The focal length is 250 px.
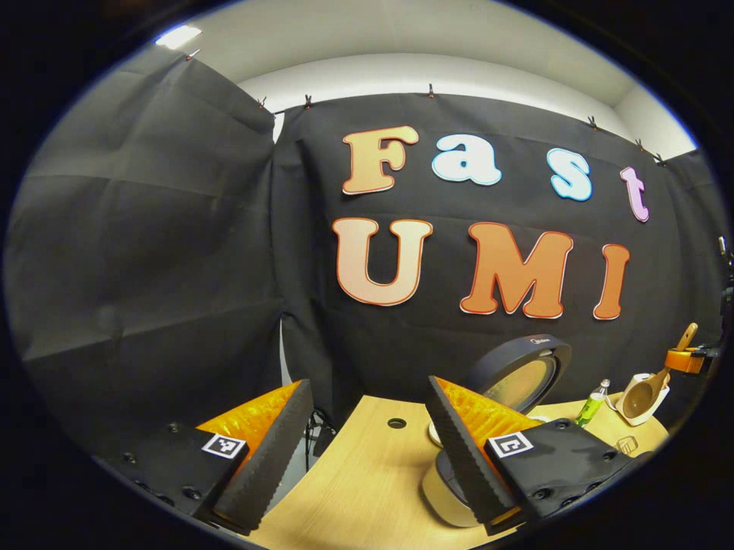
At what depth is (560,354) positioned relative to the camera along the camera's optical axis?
261mm

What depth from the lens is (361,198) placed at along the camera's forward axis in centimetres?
77.8

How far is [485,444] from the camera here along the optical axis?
0.065 m

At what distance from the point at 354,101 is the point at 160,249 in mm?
942

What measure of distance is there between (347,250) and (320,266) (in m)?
0.150

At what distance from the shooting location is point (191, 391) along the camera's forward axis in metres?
0.474

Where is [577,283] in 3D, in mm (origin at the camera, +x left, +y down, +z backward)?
(-692, 26, -582)

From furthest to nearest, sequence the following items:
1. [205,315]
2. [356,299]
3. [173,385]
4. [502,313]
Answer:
[356,299], [502,313], [205,315], [173,385]

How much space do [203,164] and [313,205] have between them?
1.462 feet

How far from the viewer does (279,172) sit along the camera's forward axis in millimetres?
872

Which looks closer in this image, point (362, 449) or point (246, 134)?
point (362, 449)

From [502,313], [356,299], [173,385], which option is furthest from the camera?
[356,299]

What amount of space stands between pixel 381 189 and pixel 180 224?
0.619 m

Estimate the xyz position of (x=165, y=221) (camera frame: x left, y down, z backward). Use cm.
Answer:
(49.3, -15.0, -43.5)

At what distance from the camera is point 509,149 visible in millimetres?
629

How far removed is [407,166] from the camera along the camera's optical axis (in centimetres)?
73.4

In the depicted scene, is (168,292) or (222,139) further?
(222,139)

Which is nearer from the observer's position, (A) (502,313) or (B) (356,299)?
(A) (502,313)

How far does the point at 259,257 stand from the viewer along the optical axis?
820mm

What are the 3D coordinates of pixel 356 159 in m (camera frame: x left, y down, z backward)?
(0.036, -0.466, -0.778)

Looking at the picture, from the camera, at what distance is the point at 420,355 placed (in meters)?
0.767

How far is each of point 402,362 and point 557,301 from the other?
581 millimetres

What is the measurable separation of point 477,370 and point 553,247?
598 millimetres
